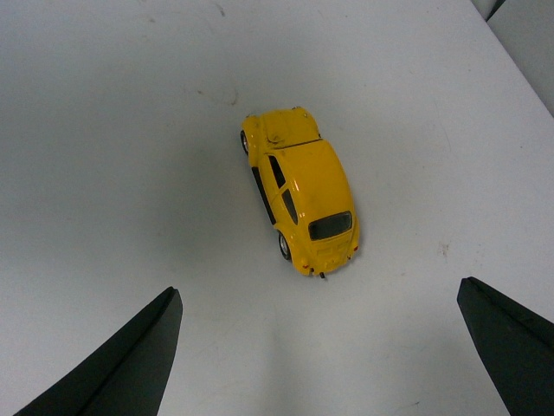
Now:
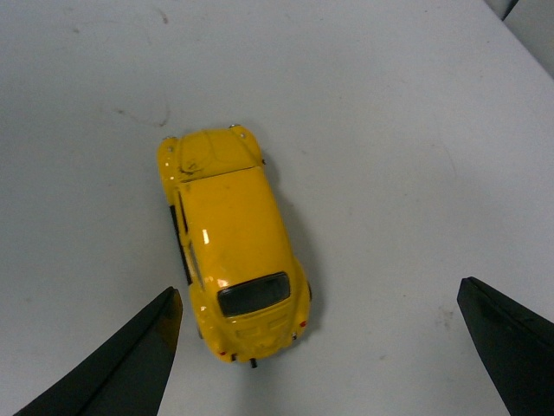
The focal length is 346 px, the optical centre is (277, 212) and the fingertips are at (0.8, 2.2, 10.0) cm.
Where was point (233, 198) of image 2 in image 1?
[314, 161]
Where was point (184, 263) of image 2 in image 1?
[268, 209]
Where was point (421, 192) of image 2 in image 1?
[426, 161]
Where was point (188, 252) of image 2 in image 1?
[279, 199]
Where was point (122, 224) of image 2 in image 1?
[216, 181]
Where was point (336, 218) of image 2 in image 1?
[367, 178]
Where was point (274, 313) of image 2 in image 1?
[342, 239]
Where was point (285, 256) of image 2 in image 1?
[349, 201]
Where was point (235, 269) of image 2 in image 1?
[319, 208]
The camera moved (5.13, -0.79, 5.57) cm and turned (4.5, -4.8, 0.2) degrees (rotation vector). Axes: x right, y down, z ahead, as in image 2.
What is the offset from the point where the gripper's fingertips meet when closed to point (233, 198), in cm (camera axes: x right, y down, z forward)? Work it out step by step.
In image 1: (314, 161)
Lens distortion: small
With the camera's turn undone = (314, 161) rotated by (-4.5, 4.8, -0.2) degrees = (343, 188)
Shift in x = 343 - 233 = 110 px
Pixels from centre = 343 - 277 = 66 px
Depth = (focal length · move right - pixels from centre · move ahead) / shift = (346 · 5.13 - 66 · 5.57) / 110 = (1774.98 - 367.62) / 110 = 1407.36 / 110 = 12.8 cm
Right of the camera = (x - centre x) · depth / focal length = (233 - 277) · 12.8 / 346 = -1.6 cm
Down from the camera = (y - centre y) · depth / focal length = (198 - 212) · 12.8 / 346 = -0.5 cm
From the fingertips = (right, down, depth) - fingertips = (-1.6, -0.5, 12.8) - (0.8, 2.2, 10.0) = (-2.4, -2.7, 2.8) cm
Is that point where the fingertips would close? no
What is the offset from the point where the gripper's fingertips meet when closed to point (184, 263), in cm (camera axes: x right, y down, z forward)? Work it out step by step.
In image 1: (268, 209)
Lens distortion: small
With the camera's turn undone = (268, 209) rotated by (-4.5, 4.8, -0.2) degrees = (297, 236)
Shift in x = 297 - 184 = 113 px
Pixels from centre = 297 - 277 = 20 px
Depth = (focal length · move right - pixels from centre · move ahead) / shift = (346 · 5.13 - 20 · 5.57) / 113 = (1774.98 - 111.4) / 113 = 1663.58 / 113 = 14.7 cm
Right of the camera = (x - centre x) · depth / focal length = (184 - 277) · 14.7 / 346 = -4.0 cm
Down from the camera = (y - centre y) · depth / focal length = (263 - 212) · 14.7 / 346 = 2.2 cm
From the fingertips = (right, down, depth) - fingertips = (-4.0, 2.2, 14.7) - (0.8, 2.2, 10.0) = (-4.8, 0.0, 4.7) cm
Is that point where the fingertips would close? no
